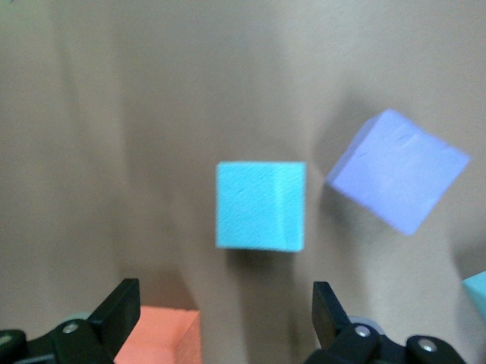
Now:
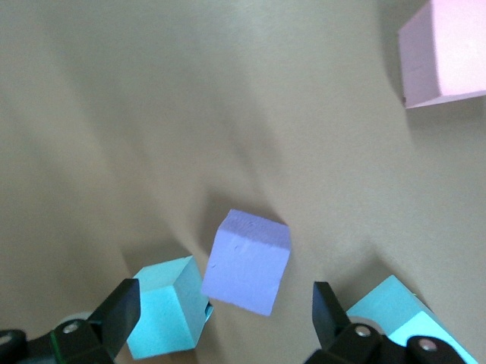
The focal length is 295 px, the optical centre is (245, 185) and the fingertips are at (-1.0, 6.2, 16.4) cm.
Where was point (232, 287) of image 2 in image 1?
[377, 187]
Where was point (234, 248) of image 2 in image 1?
[397, 138]
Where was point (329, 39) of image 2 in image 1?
out of view
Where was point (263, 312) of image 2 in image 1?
[407, 228]
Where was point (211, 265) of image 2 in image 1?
[359, 154]
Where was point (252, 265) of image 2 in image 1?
[413, 164]
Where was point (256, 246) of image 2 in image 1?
[426, 142]
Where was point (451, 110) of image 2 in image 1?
out of view
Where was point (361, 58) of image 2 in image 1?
out of view
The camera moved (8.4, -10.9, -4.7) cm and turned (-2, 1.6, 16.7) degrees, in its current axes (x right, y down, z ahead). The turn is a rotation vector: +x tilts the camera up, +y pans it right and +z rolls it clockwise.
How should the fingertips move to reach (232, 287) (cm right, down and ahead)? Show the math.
Same point in image 1: (377, 187)
Lens distortion: small
Corrected for the turn = (377, 187) rotated by (2, -1.6, -16.7) degrees = (361, 140)
Parallax in y = 140 - 287 = -147 px
Pixels from centre = 140 - 185 = -45 px
Depth = (focal length * move down - pixels from centre * move ahead) / parallax = (295 * (-10.9) - (-45) * (-4.7)) / (-147) = (-3215.5 - 211.5) / (-147) = -3427 / (-147) = 23.3 cm
Right of the camera = (x - centre x) * depth / focal length = (232 - 245) * 23.3 / 295 = -1.0 cm
Down from the camera = (y - centre y) * depth / focal length = (287 - 185) * 23.3 / 295 = 8.1 cm
From the fingertips = (right, down, depth) - fingertips = (-1.0, 8.1, 23.3) - (-1.0, 6.2, 16.4) = (0.0, 1.9, 6.9) cm
Would closing now pinch that exact spot? no
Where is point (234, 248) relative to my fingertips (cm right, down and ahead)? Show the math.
Same point in image 1: (397, 138)
Lens distortion: small
Corrected for the turn = (397, 138) rotated by (2, -1.6, -16.7) degrees = (367, 88)
Parallax in y = 88 - 248 = -160 px
Pixels from centre = 88 - 185 = -97 px
Depth = (focal length * move down - pixels from centre * move ahead) / parallax = (295 * (-10.9) - (-97) * (-4.7)) / (-160) = (-3215.5 - 455.9) / (-160) = -3671.4 / (-160) = 22.9 cm
Right of the camera = (x - centre x) * depth / focal length = (234 - 245) * 22.9 / 295 = -0.9 cm
Down from the camera = (y - centre y) * depth / focal length = (248 - 185) * 22.9 / 295 = 4.9 cm
From the fingertips = (right, down, depth) - fingertips = (-0.9, 4.9, 22.9) - (-1.0, 6.2, 16.4) = (0.1, -1.3, 6.5) cm
Would closing now pinch that exact spot? no
